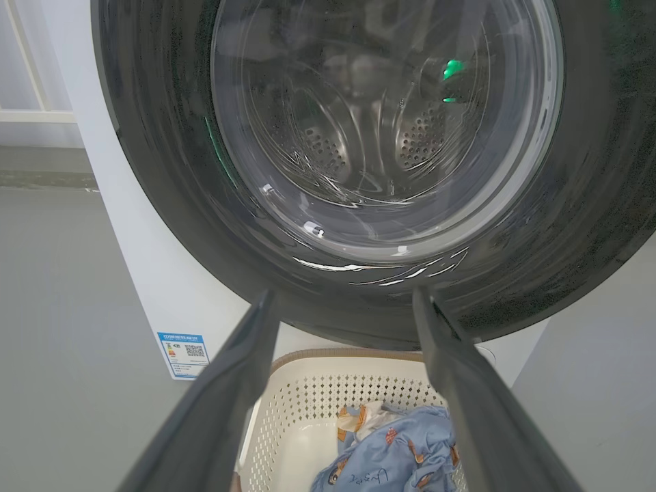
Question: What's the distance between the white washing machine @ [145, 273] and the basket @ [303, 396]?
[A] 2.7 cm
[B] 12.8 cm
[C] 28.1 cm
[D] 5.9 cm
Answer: [C] 28.1 cm

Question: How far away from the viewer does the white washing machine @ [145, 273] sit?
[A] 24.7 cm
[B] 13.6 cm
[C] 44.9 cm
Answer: [C] 44.9 cm

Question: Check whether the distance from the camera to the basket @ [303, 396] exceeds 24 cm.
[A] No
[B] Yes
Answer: [B] Yes

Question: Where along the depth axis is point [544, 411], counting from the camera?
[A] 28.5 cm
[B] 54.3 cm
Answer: [B] 54.3 cm

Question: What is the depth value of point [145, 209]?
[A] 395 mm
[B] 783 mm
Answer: [A] 395 mm

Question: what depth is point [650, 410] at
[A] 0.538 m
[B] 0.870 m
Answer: [A] 0.538 m

